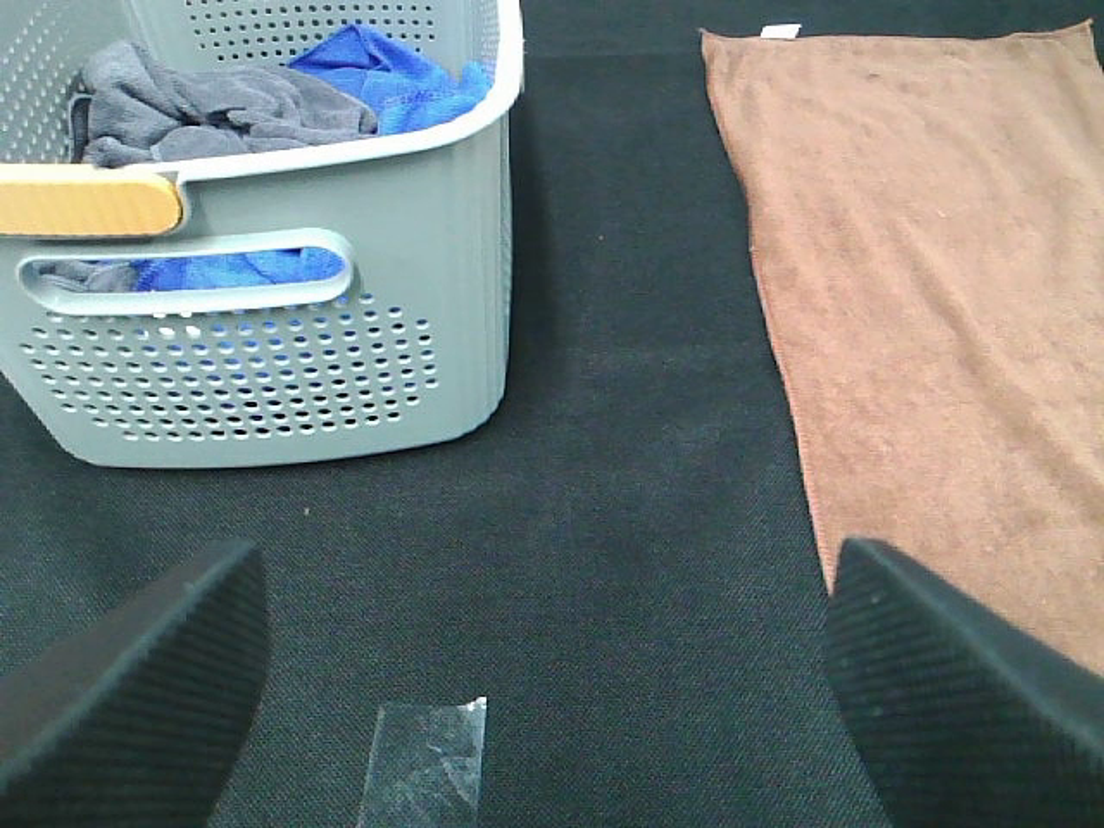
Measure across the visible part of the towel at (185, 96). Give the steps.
True size ≈ 14.5 cm
Opposite edges: (73, 108), (322, 82)
Size in pixels = √((322 − 73)² + (108 − 82)²) = 250 px
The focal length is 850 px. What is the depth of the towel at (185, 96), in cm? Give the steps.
Distance = focal length × true size / size in pixels = 850 × 14.5 / 250 = 49.3 cm
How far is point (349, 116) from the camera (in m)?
0.54
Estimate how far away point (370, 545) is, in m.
0.40
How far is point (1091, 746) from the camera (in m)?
0.07
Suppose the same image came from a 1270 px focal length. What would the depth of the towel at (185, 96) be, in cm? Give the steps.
Distance = focal length × true size / size in pixels = 1270 × 14.5 / 250 = 73.7 cm
